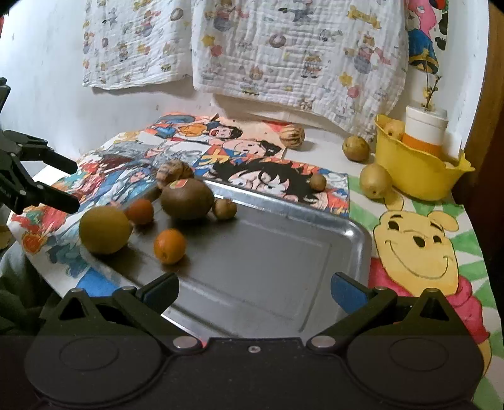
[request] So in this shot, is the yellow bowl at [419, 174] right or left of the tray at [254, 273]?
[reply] right
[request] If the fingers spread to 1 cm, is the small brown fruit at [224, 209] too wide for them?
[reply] yep
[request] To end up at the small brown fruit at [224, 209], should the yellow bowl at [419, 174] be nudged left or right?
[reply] left
